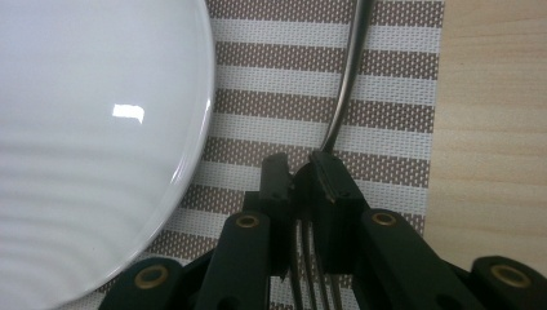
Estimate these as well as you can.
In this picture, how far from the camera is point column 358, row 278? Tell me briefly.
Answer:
Maybe 73 mm.
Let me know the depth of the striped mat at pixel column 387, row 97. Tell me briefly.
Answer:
Roughly 120 mm from the viewpoint.
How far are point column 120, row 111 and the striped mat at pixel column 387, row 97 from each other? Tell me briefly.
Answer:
Just about 122 mm.
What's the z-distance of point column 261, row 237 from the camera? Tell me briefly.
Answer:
Somewhere near 63 mm.
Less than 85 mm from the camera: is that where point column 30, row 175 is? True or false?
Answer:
False
